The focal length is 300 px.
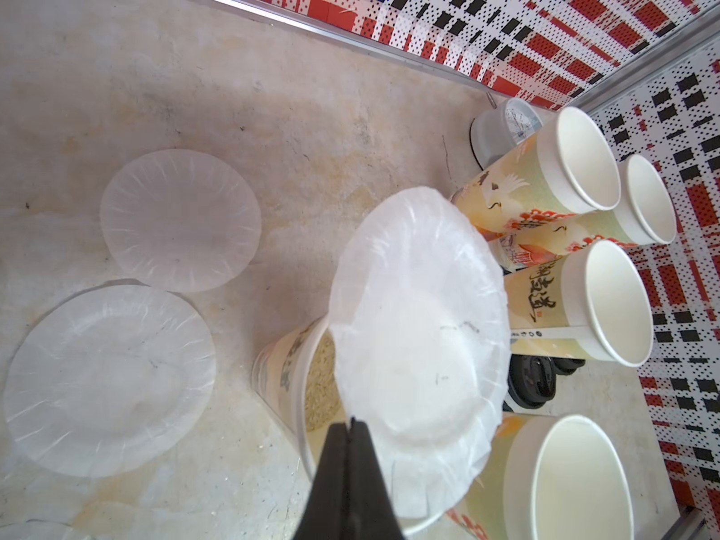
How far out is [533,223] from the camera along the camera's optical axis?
29.4 centimetres

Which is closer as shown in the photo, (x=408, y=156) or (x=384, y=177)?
(x=384, y=177)

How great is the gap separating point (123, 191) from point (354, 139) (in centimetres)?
24.2

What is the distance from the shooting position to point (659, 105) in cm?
58.7

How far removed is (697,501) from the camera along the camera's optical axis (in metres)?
0.57

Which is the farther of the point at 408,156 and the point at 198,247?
the point at 408,156

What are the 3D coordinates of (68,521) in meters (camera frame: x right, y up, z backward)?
(-0.184, -0.148, -0.184)

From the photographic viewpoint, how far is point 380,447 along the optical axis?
0.11m

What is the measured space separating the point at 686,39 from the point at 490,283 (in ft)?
2.37

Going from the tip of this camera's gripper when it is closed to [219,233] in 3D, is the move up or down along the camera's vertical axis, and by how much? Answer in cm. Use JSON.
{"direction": "up", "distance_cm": 8.0}

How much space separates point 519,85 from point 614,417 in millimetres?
572

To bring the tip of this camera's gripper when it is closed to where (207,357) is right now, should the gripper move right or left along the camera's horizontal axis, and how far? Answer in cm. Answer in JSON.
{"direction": "left", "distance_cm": 11.8}

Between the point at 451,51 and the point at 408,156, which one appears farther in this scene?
the point at 451,51

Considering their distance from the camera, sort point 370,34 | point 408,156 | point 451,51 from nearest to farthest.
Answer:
point 408,156, point 370,34, point 451,51

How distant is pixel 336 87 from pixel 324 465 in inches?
15.36

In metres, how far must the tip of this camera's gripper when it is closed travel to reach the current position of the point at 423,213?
0.09

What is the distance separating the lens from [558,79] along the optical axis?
605 mm

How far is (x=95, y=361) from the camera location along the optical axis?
20.5cm

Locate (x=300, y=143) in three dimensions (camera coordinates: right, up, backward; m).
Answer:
(-0.066, 0.130, -0.327)

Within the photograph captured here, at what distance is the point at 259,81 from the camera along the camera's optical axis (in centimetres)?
31.8

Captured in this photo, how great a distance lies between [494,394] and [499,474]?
0.161 feet

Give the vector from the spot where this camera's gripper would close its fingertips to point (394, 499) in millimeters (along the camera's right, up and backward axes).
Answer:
(17, -29, -17)

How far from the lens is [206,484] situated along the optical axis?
0.22 metres

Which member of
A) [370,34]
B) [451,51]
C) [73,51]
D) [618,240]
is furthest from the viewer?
[451,51]

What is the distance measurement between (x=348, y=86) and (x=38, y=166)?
1.030ft

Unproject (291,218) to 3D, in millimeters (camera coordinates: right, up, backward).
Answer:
(-69, 49, -303)

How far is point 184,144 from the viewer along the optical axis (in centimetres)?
26.7
